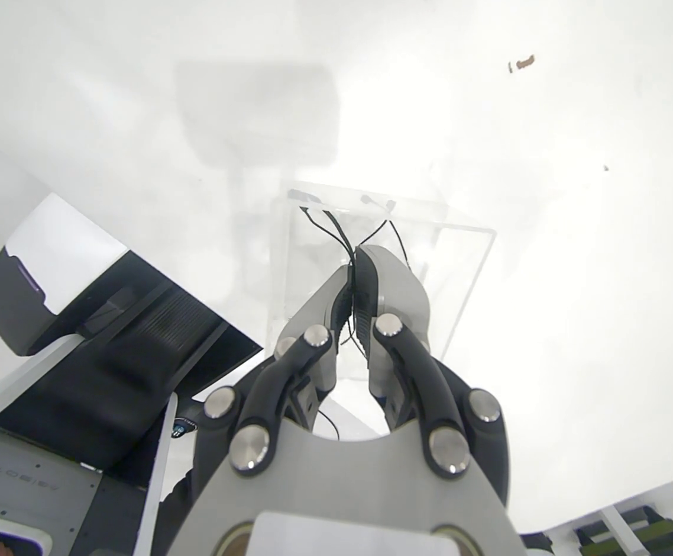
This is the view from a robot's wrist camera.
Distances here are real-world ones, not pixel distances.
- straight-line distance the spot at pixel x=42, y=391 to the spot at pixel x=432, y=259: 0.590 metres
- farther target (the spot at pixel x=42, y=391, the spot at pixel x=319, y=102): The spot at pixel x=42, y=391
- the spot at pixel x=71, y=199 camera range: 0.136 metres
- the spot at pixel x=653, y=119 distance from viewpoint: 0.121 metres
- measured depth of the spot at pixel x=318, y=11: 0.102 metres
- measured depth of the spot at pixel x=663, y=126: 0.122 metres
- camera range to the spot at pixel x=432, y=259: 0.159 metres
